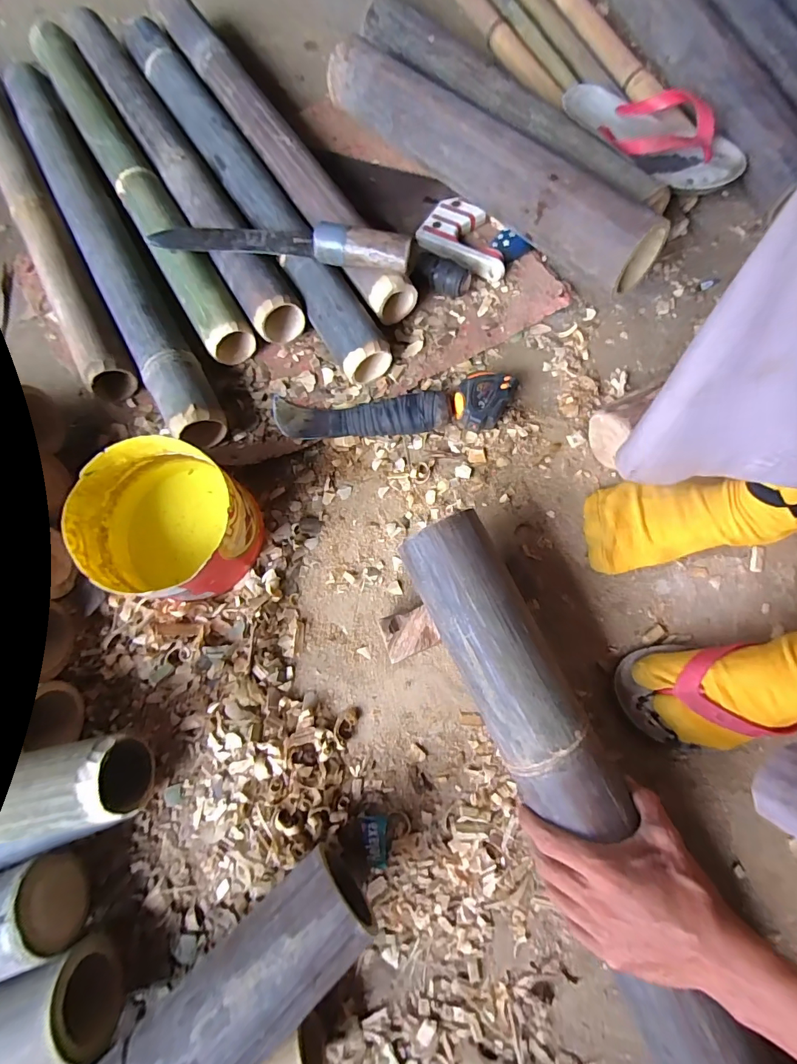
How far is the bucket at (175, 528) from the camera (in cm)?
44.5
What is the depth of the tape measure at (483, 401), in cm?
50.5
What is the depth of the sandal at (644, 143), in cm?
54.5
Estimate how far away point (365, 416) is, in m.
0.485
